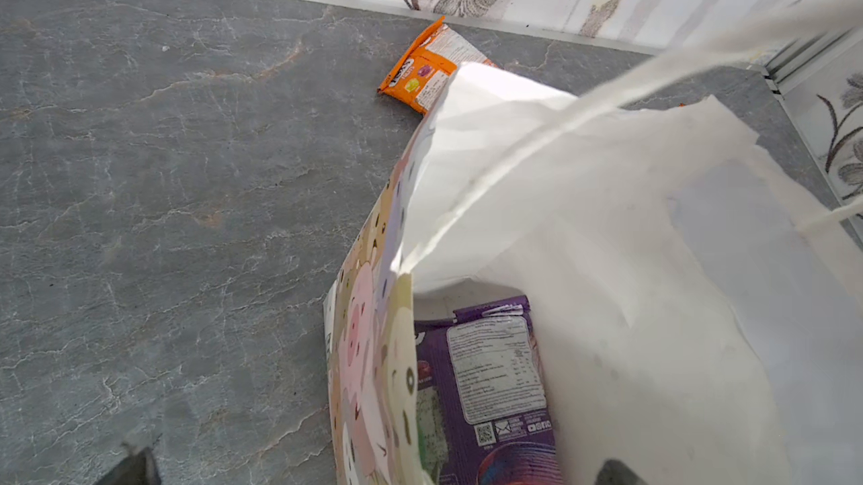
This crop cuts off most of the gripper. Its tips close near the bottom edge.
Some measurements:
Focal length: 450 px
The purple packet within 0.3 m of the fingers' ends?
Yes
